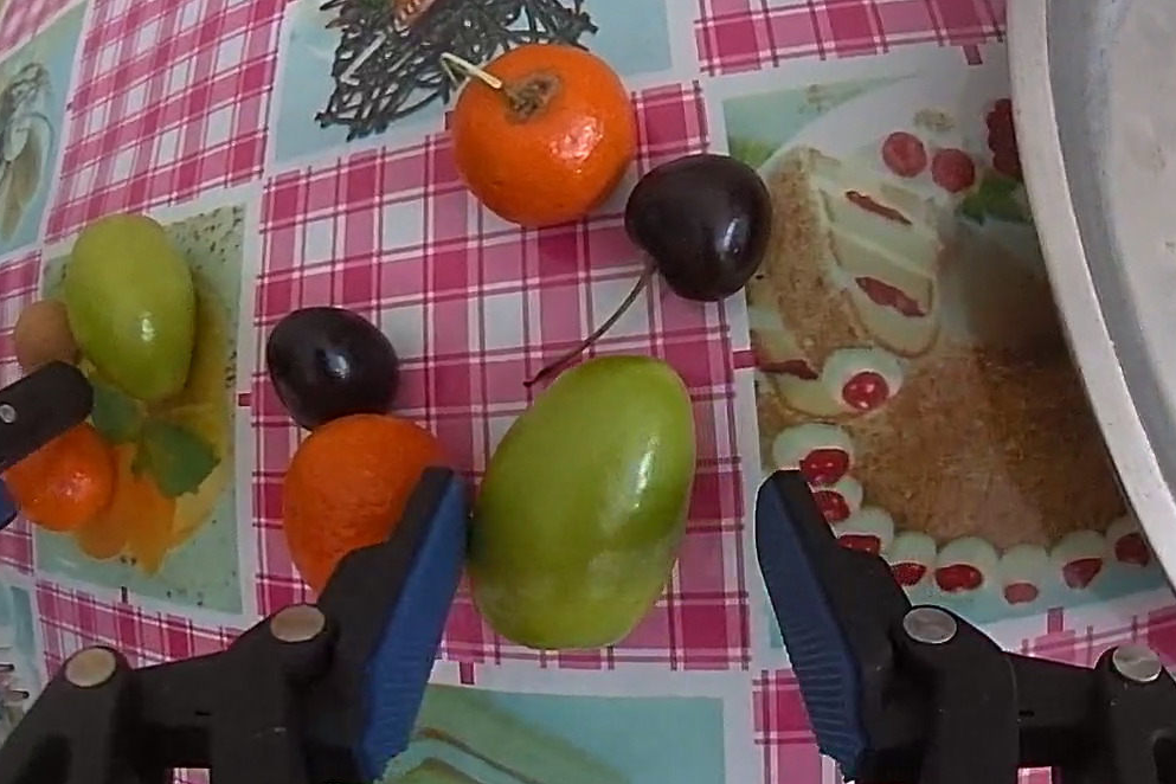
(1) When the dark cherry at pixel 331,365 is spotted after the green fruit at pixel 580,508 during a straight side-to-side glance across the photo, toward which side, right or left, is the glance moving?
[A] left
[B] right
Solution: A
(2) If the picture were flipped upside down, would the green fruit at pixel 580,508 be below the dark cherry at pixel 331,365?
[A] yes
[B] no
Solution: B
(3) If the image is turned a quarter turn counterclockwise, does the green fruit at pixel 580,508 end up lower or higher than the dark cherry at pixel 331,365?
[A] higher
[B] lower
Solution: A
